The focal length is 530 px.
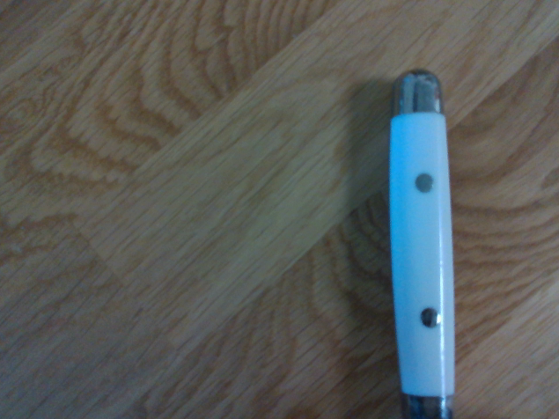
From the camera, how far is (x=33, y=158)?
0.495 feet

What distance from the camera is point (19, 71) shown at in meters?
0.155

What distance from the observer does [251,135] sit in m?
0.152

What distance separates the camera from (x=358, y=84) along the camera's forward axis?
0.154 meters

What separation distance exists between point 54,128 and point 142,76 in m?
0.029

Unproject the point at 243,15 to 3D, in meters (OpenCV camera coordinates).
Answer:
(-0.011, -0.057, 0.157)

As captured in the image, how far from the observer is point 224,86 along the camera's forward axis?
0.154 metres

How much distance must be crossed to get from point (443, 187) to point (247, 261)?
55mm

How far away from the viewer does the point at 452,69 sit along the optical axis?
15.5 cm

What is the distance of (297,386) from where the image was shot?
14.3cm

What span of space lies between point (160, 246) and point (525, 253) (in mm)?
100

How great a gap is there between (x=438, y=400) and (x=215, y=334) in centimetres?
5.9

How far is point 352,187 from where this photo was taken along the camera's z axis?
15.0cm

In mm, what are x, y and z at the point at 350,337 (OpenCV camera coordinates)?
(19, 35, 144)

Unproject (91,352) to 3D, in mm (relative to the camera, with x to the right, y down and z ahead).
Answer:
(-50, 38, 143)

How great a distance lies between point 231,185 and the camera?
0.150m

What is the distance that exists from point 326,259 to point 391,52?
0.063m

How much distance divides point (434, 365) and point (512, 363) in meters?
0.028
